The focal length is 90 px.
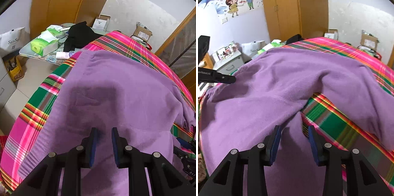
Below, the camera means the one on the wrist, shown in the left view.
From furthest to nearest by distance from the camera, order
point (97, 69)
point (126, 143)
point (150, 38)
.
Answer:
point (150, 38) > point (97, 69) > point (126, 143)

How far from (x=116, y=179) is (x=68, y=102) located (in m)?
0.144

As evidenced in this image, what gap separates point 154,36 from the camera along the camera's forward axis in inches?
33.51

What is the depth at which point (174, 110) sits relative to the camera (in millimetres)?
185

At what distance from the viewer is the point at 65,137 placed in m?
0.116

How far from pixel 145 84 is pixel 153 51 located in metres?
1.199

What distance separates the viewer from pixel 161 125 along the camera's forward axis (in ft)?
0.558

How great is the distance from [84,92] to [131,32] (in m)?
1.274

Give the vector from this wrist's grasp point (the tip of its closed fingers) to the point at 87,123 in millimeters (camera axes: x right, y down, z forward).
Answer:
(-25, -8, 7)

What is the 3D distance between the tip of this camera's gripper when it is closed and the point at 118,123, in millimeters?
33

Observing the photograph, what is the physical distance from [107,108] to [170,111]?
0.588 ft

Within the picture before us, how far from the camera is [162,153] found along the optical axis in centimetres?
13.3

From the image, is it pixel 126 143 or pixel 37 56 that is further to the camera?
pixel 37 56

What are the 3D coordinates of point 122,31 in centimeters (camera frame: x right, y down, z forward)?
(30.4, -92.6, 99.8)

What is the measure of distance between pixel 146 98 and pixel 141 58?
0.217 meters

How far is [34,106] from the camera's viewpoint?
5.16 inches

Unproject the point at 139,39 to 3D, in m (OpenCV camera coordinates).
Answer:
(0.480, -0.712, 0.870)

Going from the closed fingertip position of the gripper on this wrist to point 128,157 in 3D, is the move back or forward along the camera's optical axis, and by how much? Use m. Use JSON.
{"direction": "back", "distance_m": 0.063}

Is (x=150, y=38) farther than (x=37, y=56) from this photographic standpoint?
Yes

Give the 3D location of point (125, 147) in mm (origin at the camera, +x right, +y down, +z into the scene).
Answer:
(24, 44, 73)

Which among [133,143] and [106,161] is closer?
[106,161]

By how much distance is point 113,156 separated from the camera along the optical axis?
11.8cm

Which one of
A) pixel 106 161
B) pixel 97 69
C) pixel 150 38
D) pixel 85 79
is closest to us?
pixel 106 161

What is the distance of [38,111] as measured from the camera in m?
0.130

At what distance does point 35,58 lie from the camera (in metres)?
0.347

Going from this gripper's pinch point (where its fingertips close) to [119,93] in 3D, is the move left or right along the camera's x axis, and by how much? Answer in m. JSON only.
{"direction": "right", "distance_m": 0.032}

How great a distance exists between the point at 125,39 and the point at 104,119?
442 millimetres
